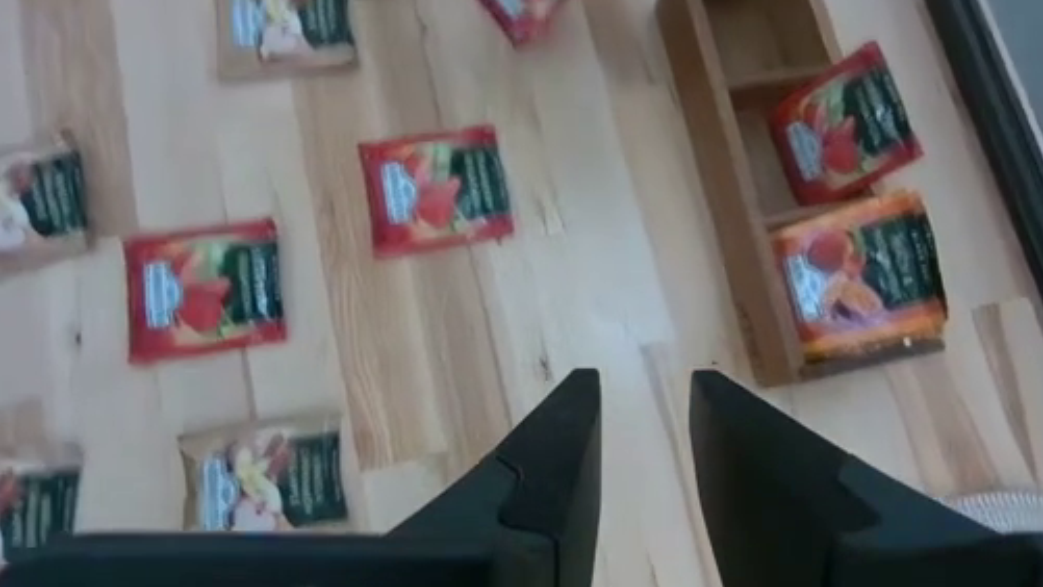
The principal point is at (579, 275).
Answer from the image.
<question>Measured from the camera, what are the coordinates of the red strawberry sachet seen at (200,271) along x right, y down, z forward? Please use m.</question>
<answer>(-0.195, -0.003, 0.343)</answer>
